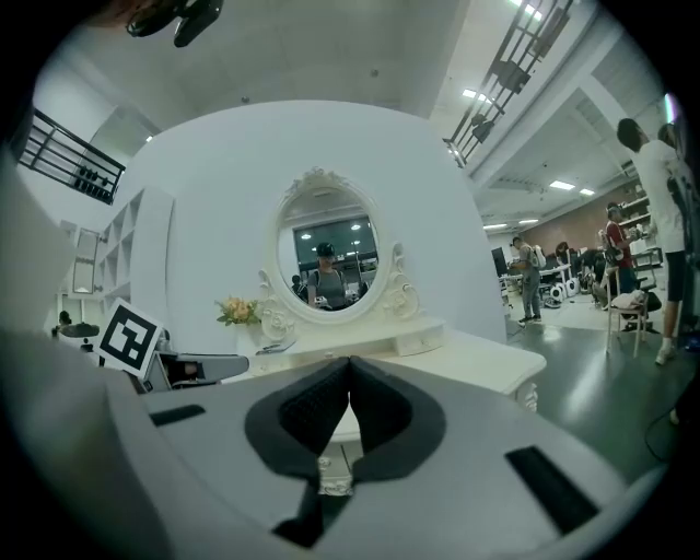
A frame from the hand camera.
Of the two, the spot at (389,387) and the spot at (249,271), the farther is the spot at (249,271).
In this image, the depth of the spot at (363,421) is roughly 8.6 centimeters.
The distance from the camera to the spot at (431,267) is 67.0 centimeters.
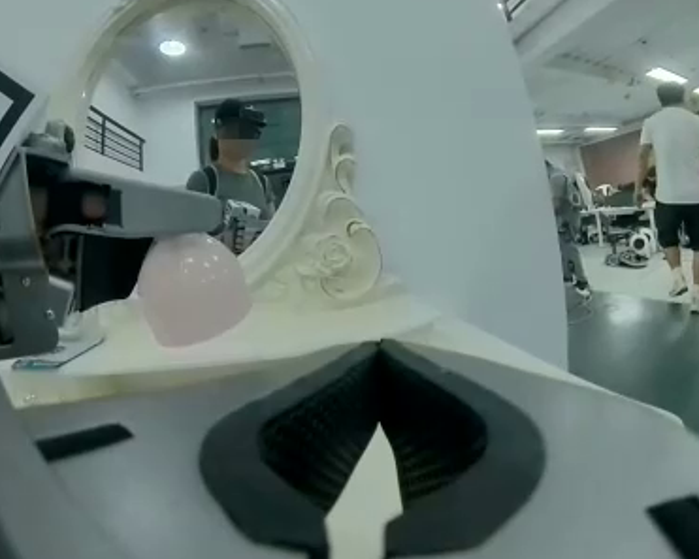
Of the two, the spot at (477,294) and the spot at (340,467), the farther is the spot at (477,294).
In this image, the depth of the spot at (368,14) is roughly 42.8 centimeters.
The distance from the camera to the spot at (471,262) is 55.7 centimeters.
